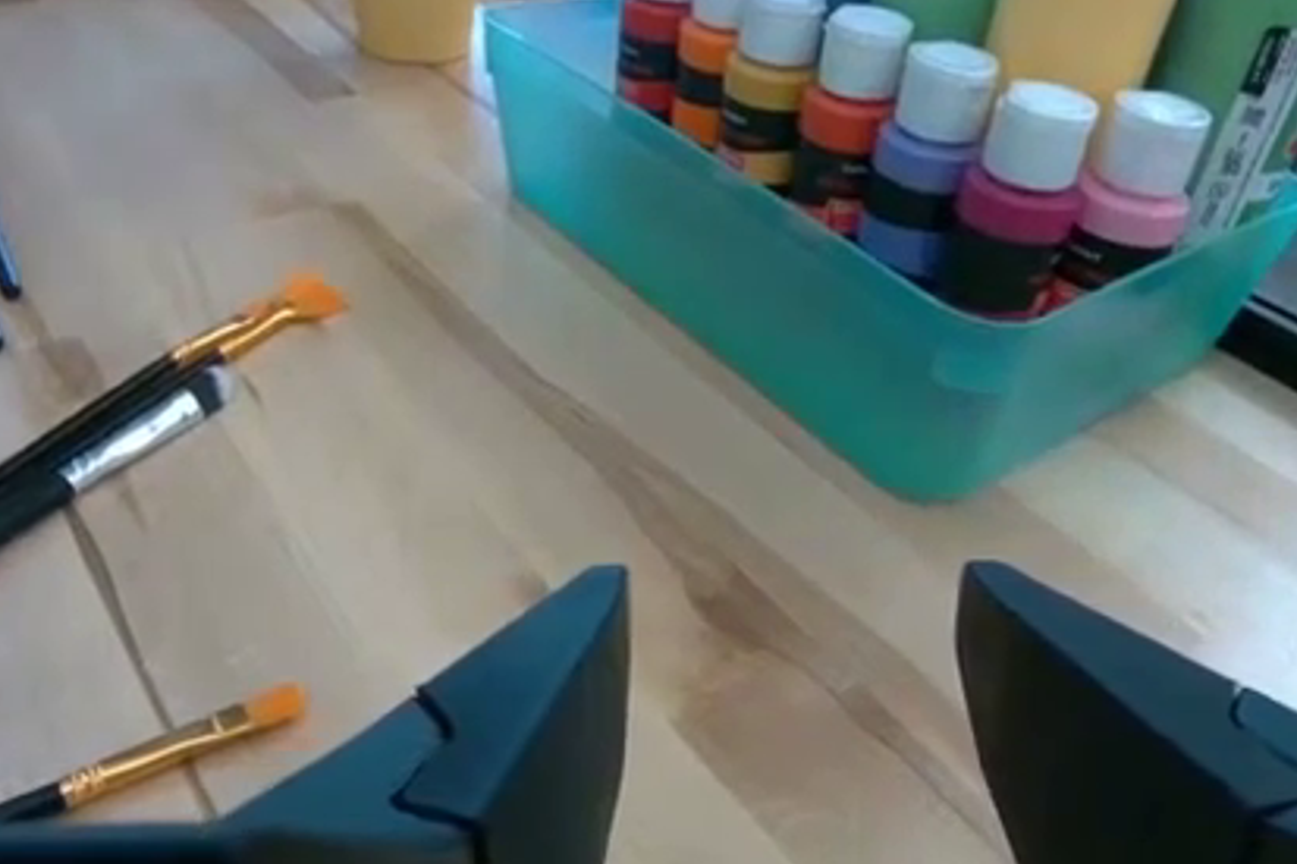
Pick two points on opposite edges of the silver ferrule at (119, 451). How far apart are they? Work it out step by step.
Real span: about 3.8 cm
Edge pixels: (71, 482), (199, 402)
Span in pixels = sqrt((199 - 71)^2 + (482 - 402)^2) = 151 px
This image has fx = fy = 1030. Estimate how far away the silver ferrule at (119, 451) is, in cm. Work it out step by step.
Depth = focal length * real span / span in pixels = 1030 * 3.8 / 151 = 25.9 cm
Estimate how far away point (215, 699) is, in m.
0.216
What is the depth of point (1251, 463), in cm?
32.9
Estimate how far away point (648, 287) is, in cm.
35.7
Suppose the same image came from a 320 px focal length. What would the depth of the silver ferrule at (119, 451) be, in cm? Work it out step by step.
Depth = focal length * real span / span in pixels = 320 * 3.8 / 151 = 8.1 cm
